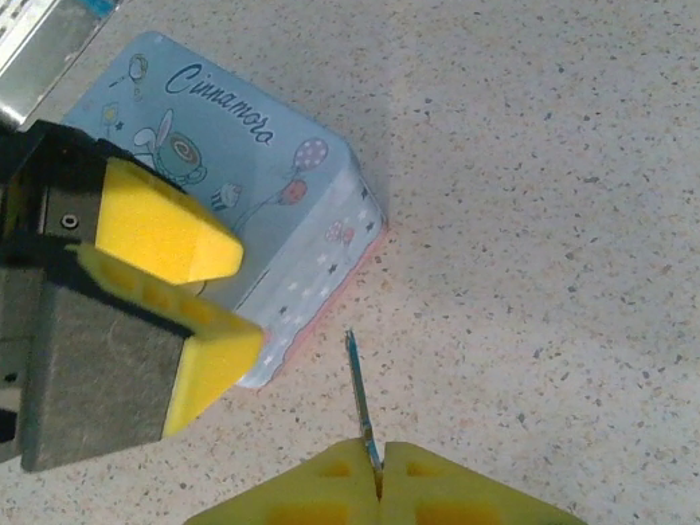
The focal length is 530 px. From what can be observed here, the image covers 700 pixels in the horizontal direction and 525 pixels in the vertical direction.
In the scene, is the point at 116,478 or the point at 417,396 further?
the point at 116,478

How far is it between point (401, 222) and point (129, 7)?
328mm

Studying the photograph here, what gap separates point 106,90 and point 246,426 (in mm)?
195

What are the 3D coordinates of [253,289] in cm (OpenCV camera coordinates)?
(-4.1, 1.1, 22.4)

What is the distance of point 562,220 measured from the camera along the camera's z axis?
0.269 m

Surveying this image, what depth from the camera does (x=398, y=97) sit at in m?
0.330

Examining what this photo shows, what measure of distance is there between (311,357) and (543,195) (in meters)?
0.152

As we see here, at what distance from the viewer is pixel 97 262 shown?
141mm

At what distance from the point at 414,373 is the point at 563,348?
7.4cm

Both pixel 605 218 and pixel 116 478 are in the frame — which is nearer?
pixel 605 218

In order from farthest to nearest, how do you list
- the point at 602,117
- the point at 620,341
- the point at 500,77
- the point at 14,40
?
the point at 500,77 > the point at 602,117 > the point at 620,341 > the point at 14,40

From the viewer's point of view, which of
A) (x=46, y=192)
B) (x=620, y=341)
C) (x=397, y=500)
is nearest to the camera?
(x=397, y=500)

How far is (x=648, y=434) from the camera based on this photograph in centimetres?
22.2

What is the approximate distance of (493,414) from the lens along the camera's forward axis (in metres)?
0.246

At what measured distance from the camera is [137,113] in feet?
0.899

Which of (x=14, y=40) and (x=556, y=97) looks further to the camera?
(x=556, y=97)

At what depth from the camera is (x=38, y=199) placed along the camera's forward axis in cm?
18.8

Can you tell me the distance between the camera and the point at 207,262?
223 millimetres

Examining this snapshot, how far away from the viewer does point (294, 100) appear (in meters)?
0.357

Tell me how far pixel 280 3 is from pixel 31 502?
1.214 ft

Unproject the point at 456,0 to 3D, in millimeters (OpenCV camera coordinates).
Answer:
(70, -171, 344)

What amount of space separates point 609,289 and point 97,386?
0.222m

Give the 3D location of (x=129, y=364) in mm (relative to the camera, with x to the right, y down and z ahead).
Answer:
(-56, 26, 135)
